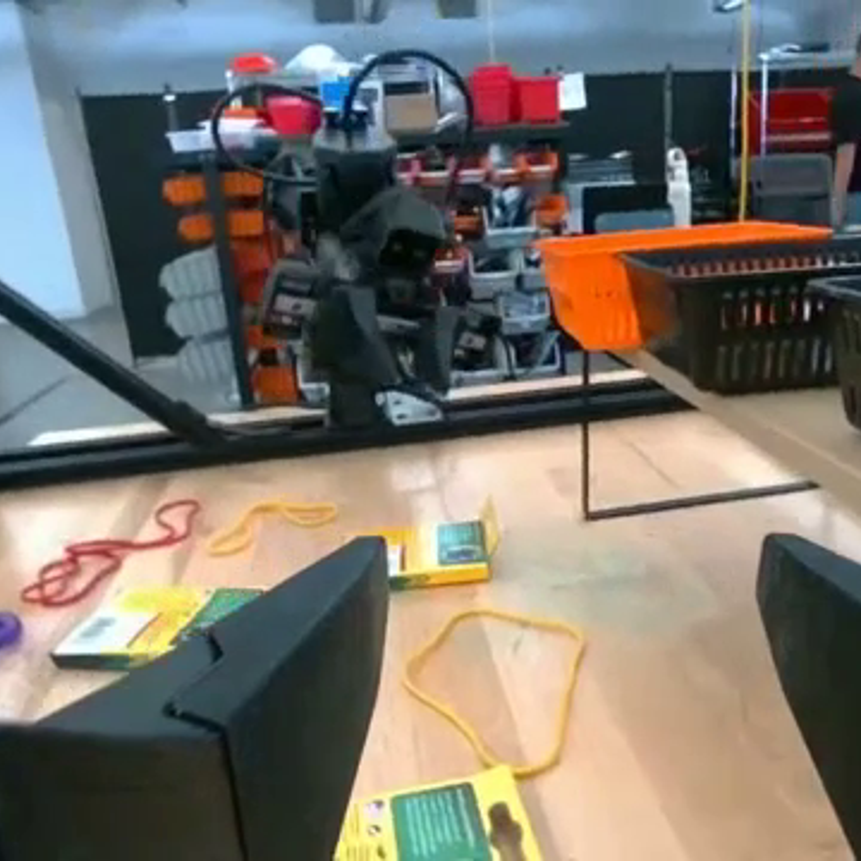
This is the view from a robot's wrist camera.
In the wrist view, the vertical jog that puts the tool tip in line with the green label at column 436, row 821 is 20 cm down.
